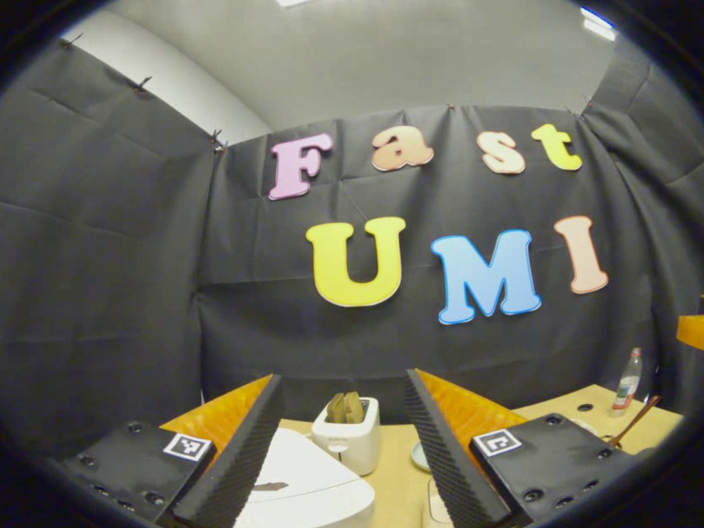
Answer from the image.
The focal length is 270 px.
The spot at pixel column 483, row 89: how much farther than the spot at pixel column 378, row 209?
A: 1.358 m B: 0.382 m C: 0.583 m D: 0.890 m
D
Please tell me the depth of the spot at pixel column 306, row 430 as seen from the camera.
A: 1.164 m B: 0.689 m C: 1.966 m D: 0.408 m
B
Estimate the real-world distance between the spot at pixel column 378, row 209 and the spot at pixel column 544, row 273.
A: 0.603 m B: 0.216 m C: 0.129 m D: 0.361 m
A
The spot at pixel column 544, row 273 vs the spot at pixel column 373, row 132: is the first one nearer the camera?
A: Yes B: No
A
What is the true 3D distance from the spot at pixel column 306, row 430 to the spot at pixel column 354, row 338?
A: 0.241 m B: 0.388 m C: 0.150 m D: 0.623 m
B
